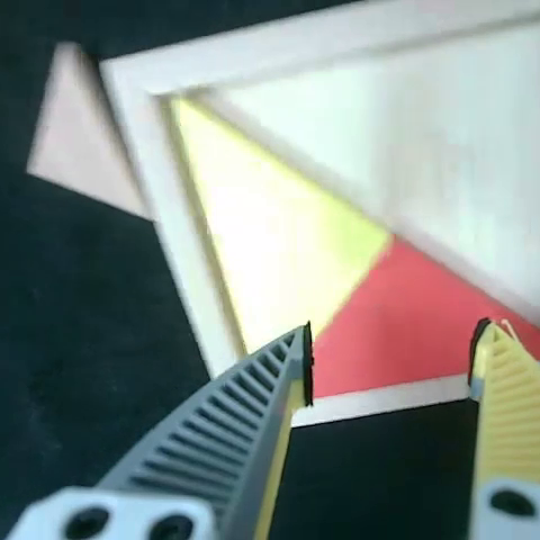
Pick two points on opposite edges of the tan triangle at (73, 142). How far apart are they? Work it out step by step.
Physical size ≈ 2.6 cm
Endpoints: (28, 160), (114, 127)
Size in pixels = √((114 - 28)² + (160 - 127)²) = 92 px
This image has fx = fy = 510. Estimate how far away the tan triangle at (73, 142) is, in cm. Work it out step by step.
Depth = focal length · physical size / size in pixels = 510 · 2.6 / 92 = 14.4 cm
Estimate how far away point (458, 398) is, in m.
0.167
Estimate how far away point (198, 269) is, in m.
0.150
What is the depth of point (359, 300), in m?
0.154
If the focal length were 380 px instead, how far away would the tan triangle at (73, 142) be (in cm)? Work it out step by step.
Depth = focal length · physical size / size in pixels = 380 · 2.6 / 92 = 10.7 cm
